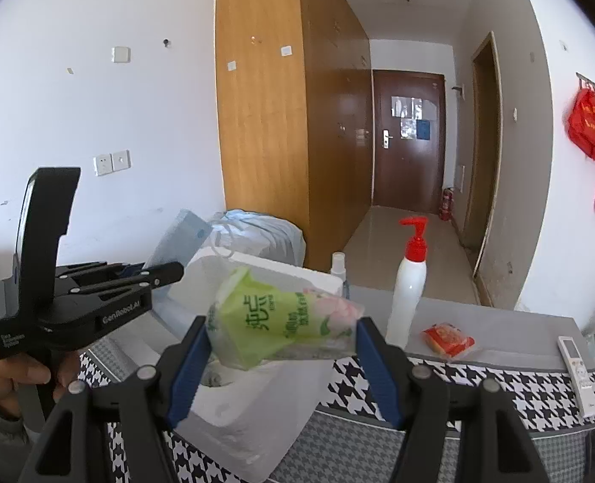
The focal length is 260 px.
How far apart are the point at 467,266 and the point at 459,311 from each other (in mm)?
2065

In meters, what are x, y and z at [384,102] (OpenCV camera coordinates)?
(1.236, -1.945, 3.117)

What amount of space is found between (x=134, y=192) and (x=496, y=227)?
2233mm

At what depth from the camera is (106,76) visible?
0.719m

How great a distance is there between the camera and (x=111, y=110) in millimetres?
806

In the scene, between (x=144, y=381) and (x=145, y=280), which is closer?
(x=144, y=381)

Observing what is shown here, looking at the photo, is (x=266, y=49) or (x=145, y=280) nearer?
(x=145, y=280)

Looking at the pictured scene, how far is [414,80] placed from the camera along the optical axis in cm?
281.4

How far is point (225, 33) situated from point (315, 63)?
603 millimetres

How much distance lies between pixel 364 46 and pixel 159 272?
3.508m

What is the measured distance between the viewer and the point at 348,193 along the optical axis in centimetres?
231.2

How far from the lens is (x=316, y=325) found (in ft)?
0.340

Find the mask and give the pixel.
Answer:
(181, 240)

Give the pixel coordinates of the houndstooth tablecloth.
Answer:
[368, 473]

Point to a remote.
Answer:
[578,367]

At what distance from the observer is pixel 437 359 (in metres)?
0.316

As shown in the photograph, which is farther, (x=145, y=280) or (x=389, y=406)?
(x=145, y=280)

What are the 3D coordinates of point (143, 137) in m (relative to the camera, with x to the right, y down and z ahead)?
(-0.717, -0.503, 1.002)

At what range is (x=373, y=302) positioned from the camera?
459 millimetres

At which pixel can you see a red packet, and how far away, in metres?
(449, 338), 0.326 metres

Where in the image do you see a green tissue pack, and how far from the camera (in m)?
(283,325), 0.100 m

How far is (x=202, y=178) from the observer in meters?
1.433

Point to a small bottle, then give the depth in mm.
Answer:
(338, 266), 362 mm
